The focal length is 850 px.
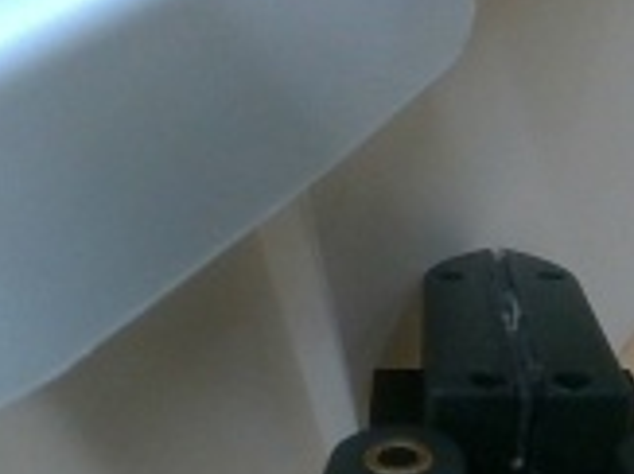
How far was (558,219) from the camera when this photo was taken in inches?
5.26

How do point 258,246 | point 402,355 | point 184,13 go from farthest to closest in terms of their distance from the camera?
point 402,355
point 258,246
point 184,13

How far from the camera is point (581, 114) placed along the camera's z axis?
12.1 centimetres

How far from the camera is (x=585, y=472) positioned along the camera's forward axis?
0.075m

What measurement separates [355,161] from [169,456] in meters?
0.034

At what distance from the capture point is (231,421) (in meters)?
0.086

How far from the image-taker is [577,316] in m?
0.088

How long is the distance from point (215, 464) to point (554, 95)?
63 mm

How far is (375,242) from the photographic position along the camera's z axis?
0.299 feet

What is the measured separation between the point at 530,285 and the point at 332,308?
2.4 centimetres

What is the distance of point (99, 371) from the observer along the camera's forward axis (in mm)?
74

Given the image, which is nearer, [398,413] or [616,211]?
[398,413]

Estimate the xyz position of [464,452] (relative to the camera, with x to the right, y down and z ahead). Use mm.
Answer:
(14, 20, 77)

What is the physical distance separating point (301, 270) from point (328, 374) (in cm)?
1.5

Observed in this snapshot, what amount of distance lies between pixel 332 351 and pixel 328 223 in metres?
0.016

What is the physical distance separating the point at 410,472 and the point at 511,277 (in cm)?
3.6

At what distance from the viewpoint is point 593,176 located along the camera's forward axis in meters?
0.138

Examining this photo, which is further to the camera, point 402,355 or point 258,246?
point 402,355

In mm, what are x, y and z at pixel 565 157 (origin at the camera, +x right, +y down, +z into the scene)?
(37, -12, 124)

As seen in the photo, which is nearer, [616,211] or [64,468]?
[64,468]

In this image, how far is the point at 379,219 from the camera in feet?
0.296

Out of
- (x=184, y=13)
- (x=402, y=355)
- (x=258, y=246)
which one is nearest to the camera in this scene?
(x=184, y=13)

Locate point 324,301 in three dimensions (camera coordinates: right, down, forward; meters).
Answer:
(0.001, 0.007, 0.088)
